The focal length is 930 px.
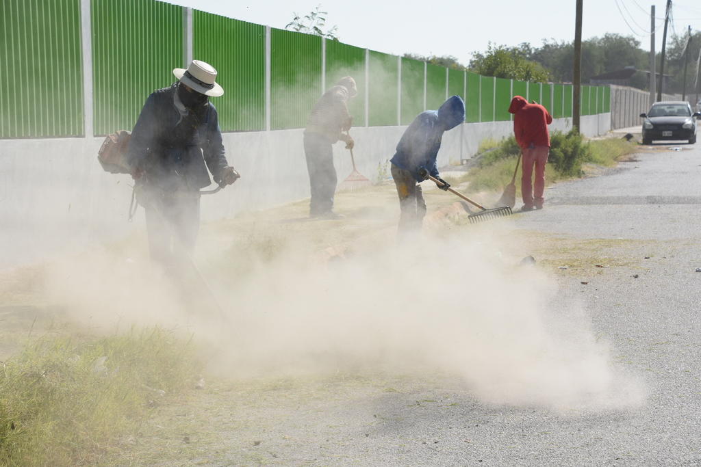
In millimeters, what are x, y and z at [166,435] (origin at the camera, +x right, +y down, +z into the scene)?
(-793, 871, 4031)

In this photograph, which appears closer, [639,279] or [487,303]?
[487,303]

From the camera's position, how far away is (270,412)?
172 inches

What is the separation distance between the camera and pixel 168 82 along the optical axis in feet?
32.8

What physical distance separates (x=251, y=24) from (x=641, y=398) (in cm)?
881

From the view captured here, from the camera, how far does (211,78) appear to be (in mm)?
5781

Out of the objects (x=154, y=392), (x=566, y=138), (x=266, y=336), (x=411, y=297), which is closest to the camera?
(x=154, y=392)

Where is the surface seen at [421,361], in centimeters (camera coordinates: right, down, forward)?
(39, 71, 519)

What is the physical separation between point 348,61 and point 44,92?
847 centimetres

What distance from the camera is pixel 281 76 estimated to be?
1312 centimetres

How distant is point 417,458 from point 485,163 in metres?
16.1

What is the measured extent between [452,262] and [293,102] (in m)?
5.84

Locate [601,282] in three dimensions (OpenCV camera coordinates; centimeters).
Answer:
(207, 41, 770)

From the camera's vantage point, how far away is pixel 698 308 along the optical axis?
6.55 m

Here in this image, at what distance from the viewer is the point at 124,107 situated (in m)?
9.16

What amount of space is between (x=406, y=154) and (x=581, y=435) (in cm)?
493

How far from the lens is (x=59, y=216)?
26.3 feet

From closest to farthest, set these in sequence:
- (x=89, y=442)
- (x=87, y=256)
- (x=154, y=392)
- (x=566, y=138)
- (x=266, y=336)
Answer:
1. (x=89, y=442)
2. (x=154, y=392)
3. (x=266, y=336)
4. (x=87, y=256)
5. (x=566, y=138)

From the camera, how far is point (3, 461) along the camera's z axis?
3.49 m

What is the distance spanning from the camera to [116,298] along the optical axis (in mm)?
6508

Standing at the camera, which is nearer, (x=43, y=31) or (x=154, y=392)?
(x=154, y=392)

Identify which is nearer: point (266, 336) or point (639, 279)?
point (266, 336)

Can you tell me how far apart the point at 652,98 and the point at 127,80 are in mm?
46681
